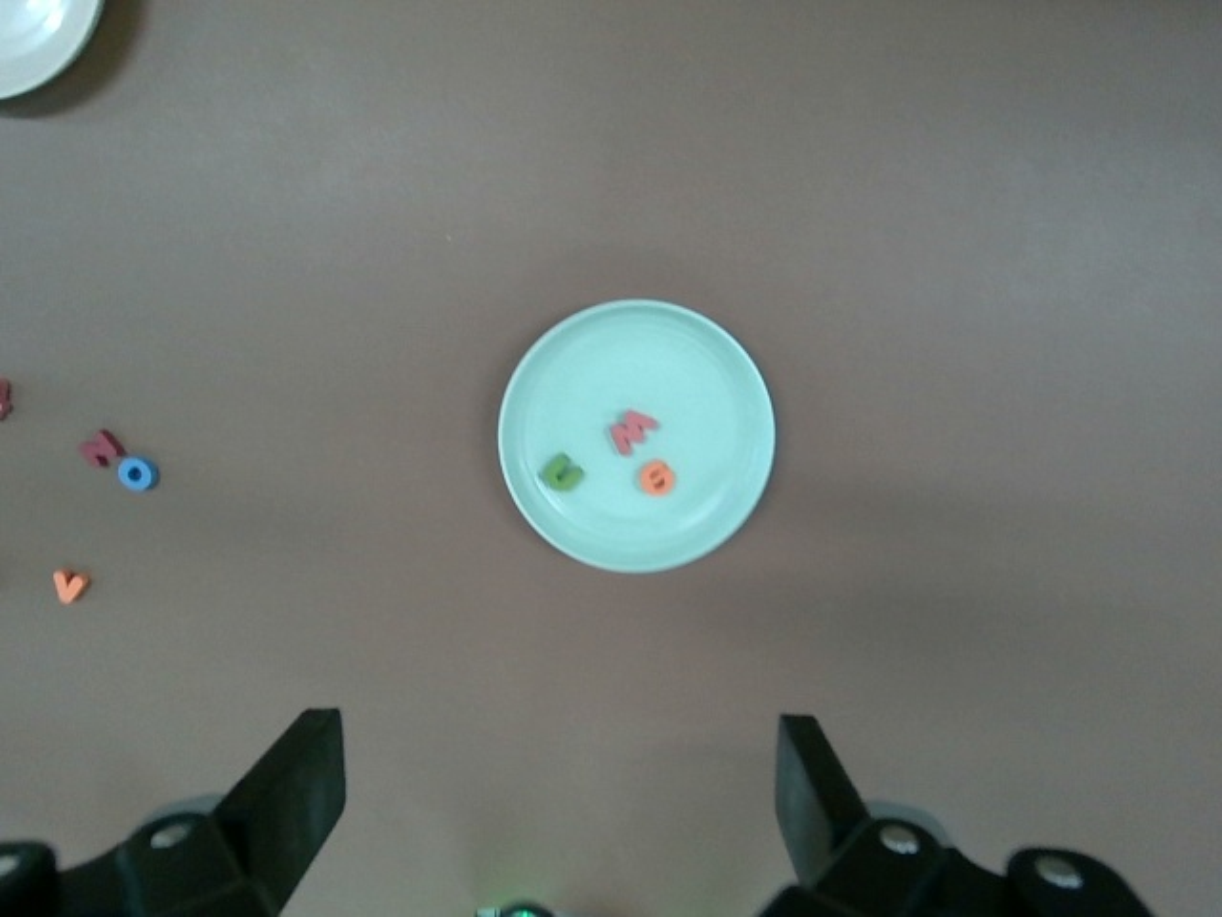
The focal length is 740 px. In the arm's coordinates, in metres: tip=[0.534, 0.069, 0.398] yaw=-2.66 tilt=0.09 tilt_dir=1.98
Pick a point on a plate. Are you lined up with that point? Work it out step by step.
Plate: at (634, 383)
Where the gripper would land: (599, 431)
Error right in the picture: about 0.027 m
Error up in the picture: about 0.037 m
Picture right, in the arm's axes = (cos(yaw), sin(yaw)) = (cos(-2.66), sin(-2.66)) = (-0.886, -0.463)
Picture up, in the arm's axes = (-sin(yaw), cos(yaw)) = (0.463, -0.886)
Move = error right * picture right + error up * picture up = 0.027 * (-0.886, -0.463) + 0.037 * (0.463, -0.886) = (-0.007, -0.045) m
New position = tip + move = (0.534, 0.069) + (-0.007, -0.045) = (0.527, 0.024) m
Distance to move = sqrt((-0.007)^2 + (-0.045)^2) = 0.046 m
Lined up (within 0.02 m)? 0.046 >= 0.02, so no
